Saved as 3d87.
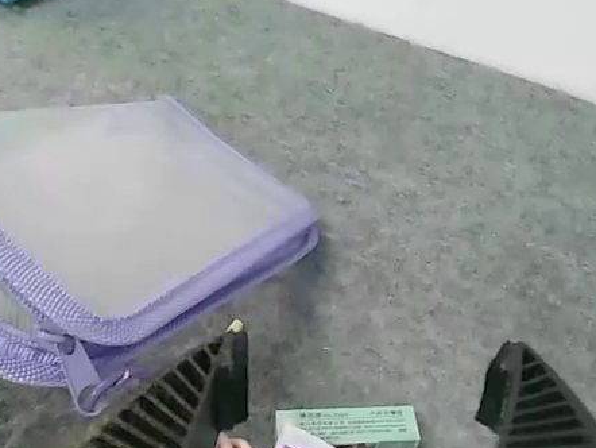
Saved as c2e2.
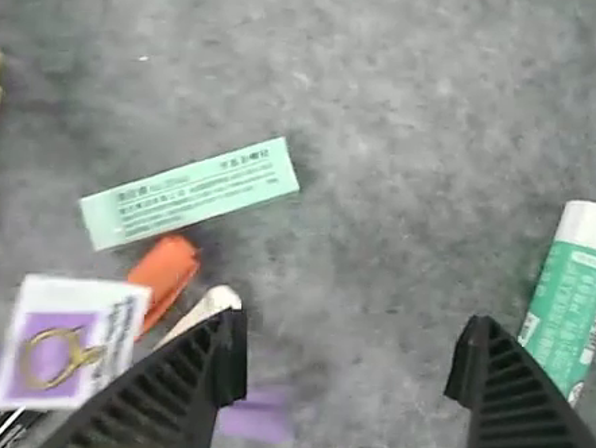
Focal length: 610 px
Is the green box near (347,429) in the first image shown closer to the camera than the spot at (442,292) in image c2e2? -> No
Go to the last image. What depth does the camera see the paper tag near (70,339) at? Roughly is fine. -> Approx. 144 millimetres
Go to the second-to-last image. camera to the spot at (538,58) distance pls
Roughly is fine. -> Approx. 465 millimetres
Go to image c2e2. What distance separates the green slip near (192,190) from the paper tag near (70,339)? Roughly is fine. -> Approx. 50 millimetres
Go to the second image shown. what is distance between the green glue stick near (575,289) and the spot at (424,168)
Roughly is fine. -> Approx. 55 millimetres
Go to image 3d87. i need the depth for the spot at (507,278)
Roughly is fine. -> Approx. 333 millimetres
